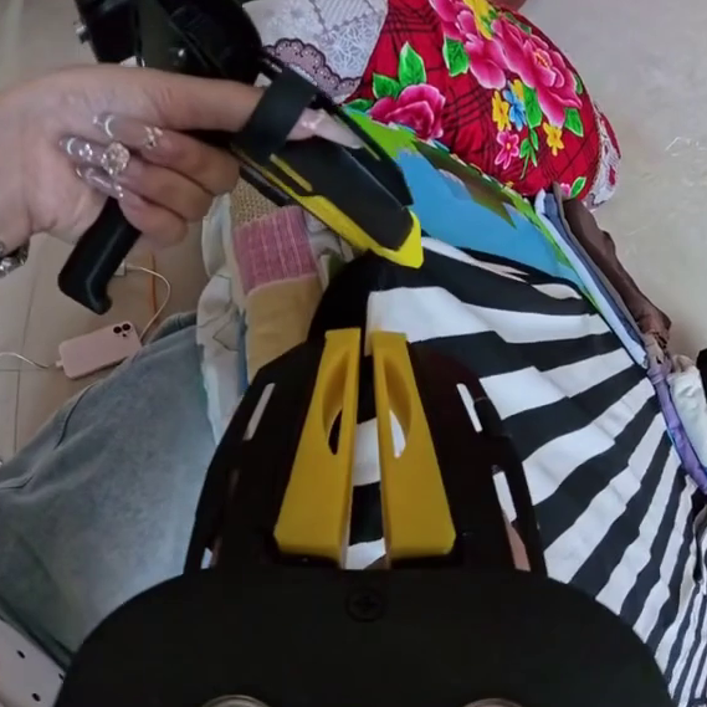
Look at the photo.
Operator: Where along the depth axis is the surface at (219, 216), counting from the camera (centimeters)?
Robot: 36.6
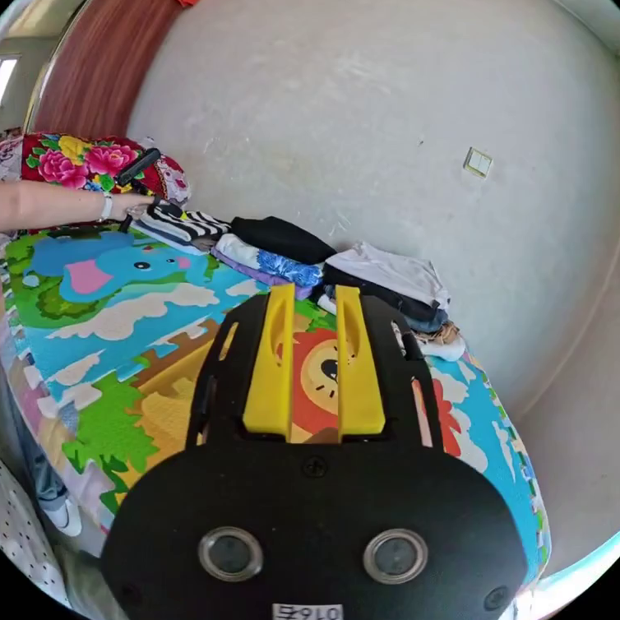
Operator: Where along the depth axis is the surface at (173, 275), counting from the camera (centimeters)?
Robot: 60.0
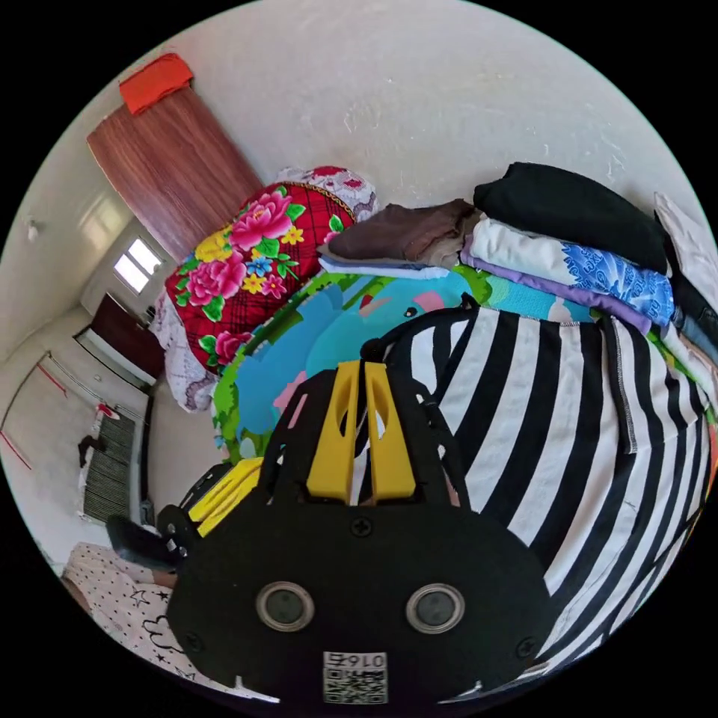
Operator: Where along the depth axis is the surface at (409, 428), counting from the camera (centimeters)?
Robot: 7.7
